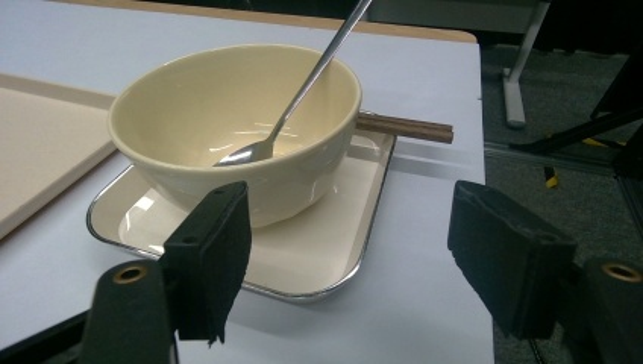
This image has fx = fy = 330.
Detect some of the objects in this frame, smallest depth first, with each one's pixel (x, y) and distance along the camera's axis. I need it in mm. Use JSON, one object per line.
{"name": "beige tray", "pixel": [307, 257], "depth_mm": 174}
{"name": "metal spoon", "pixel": [260, 150], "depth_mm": 192}
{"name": "cream bowl", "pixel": [188, 112], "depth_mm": 201}
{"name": "brown wooden chopsticks", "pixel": [439, 132], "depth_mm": 209}
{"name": "beige tray", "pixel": [50, 135], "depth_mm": 253}

